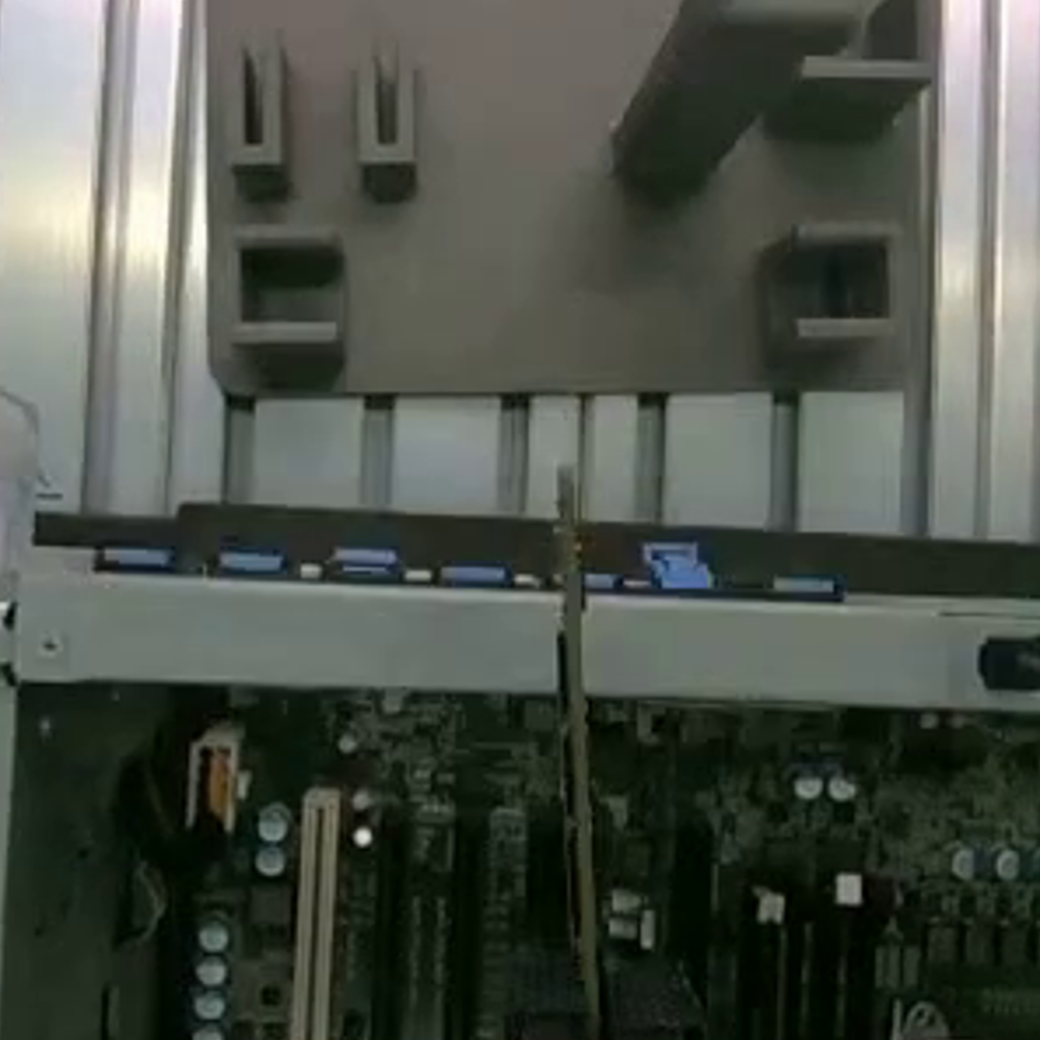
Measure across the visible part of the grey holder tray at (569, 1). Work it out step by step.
Real size ≈ 20.0 cm
Opposite edges: (209, 25), (930, 10)
Size in the image = √((930 − 209)² + (25 − 10)²) = 721 px
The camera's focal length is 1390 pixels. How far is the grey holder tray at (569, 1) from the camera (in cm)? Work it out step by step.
Depth = focal length × real size / size in the image = 1390 × 20.0 / 721 = 38.6 cm
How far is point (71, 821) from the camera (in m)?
0.276
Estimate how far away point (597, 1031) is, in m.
0.144
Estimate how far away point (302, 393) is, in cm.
39.7
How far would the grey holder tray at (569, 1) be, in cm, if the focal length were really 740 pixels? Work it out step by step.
Depth = focal length × real size / size in the image = 740 × 20.0 / 721 = 20.5 cm
